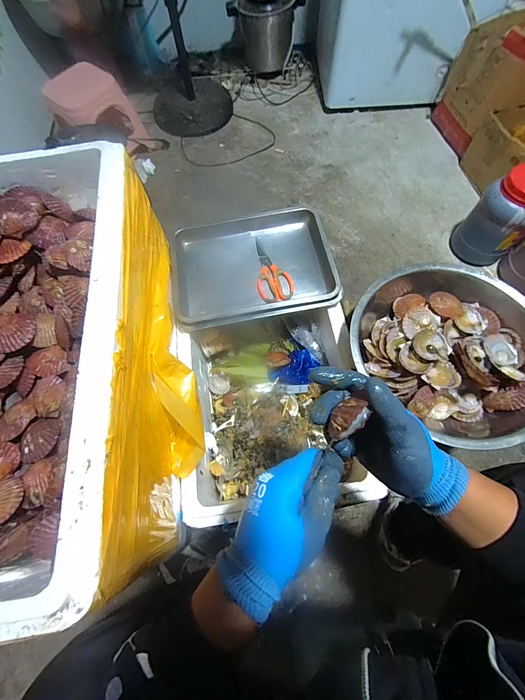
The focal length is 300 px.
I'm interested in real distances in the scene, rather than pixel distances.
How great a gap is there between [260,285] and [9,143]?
1.19 m

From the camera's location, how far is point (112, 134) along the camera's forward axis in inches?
48.67

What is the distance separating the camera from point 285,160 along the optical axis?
52.61 inches

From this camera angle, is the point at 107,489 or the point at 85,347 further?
the point at 85,347

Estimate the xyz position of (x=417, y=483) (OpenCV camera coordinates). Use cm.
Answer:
(15.7, 13.5, 30.4)

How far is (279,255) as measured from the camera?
78.5 centimetres

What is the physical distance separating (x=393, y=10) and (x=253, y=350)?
1.44 meters

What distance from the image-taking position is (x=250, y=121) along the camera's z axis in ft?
4.75

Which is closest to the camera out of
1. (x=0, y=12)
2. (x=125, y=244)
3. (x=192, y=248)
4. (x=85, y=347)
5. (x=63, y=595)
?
(x=63, y=595)

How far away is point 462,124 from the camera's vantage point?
123.8 centimetres

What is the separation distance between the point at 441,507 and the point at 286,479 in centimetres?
16.4

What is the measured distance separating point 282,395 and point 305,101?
159.4 cm

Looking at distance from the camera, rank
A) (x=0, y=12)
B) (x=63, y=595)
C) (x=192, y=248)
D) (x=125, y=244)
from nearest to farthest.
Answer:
(x=63, y=595) → (x=125, y=244) → (x=192, y=248) → (x=0, y=12)

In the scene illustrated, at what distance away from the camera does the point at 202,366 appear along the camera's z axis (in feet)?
2.60

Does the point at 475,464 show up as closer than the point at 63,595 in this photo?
No

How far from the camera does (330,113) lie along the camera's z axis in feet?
4.97

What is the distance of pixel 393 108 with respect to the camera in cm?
146.2

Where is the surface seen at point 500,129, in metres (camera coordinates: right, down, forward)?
(0.830, -0.769, 1.047)

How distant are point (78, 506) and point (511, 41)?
172.1 centimetres

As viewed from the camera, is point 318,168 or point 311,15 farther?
point 311,15

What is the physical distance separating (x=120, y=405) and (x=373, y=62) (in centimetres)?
173.8

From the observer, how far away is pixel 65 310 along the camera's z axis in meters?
0.51

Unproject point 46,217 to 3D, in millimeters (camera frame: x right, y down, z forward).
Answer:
(-392, -241, 543)
